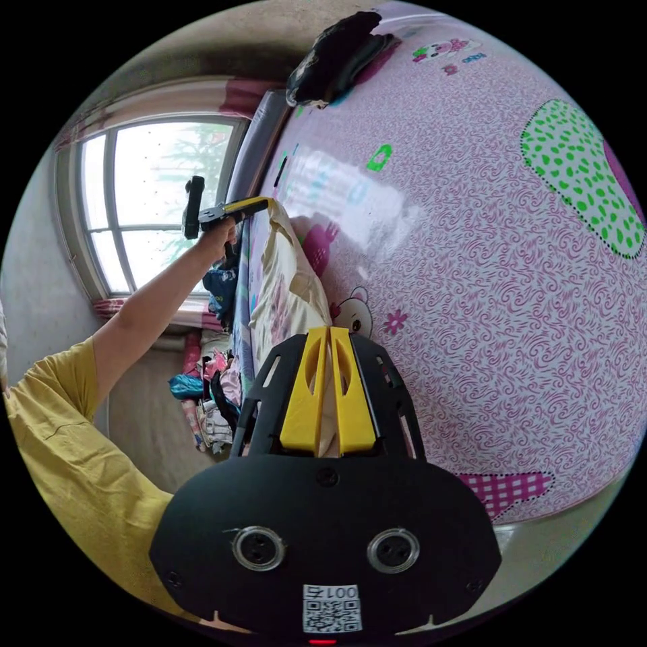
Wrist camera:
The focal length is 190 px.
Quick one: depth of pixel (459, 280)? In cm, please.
About 11.2 centimetres.
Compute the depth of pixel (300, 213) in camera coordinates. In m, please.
About 0.395 metres.
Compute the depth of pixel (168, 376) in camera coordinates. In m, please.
About 2.553 metres.
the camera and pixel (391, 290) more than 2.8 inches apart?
Yes.
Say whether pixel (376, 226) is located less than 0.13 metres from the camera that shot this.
No.
